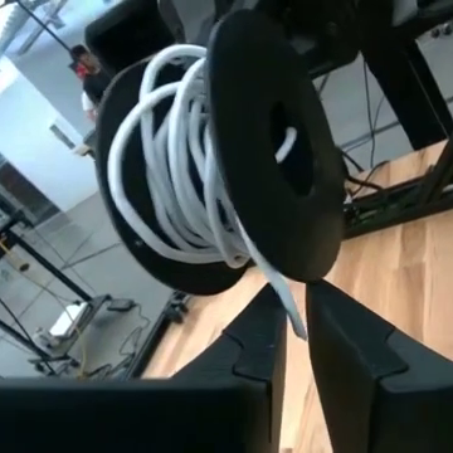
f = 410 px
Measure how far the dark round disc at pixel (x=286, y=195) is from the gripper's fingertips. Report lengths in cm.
My estimate: 2.9 cm.
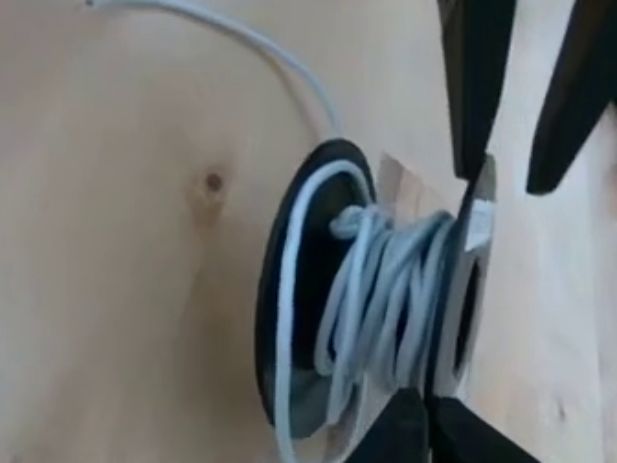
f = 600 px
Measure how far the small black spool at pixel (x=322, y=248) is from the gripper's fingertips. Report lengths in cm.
My estimate: 3.8 cm.
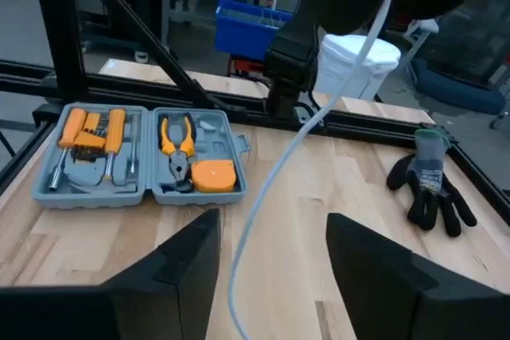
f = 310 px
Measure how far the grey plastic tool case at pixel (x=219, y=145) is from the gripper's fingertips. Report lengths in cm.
My estimate: 36.8 cm.
